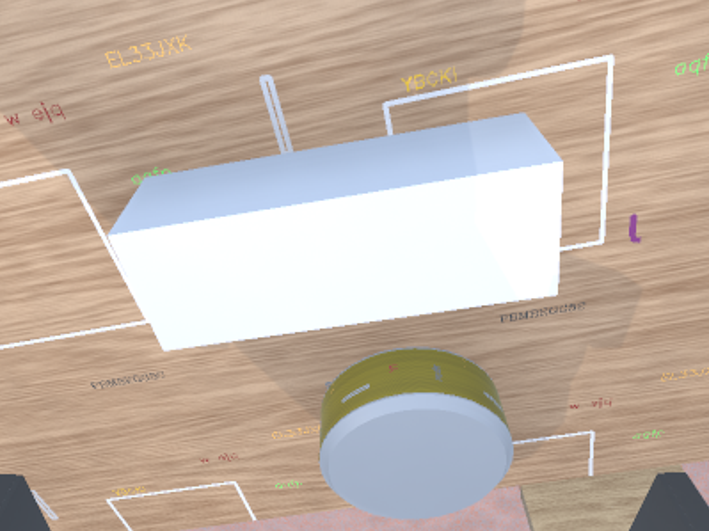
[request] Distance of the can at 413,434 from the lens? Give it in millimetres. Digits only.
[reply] 233
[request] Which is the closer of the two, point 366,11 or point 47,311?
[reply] point 366,11
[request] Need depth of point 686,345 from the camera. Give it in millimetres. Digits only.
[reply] 255
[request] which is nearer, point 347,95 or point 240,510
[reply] point 347,95
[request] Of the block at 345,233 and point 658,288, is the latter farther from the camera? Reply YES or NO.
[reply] YES
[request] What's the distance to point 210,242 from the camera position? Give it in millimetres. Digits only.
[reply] 171
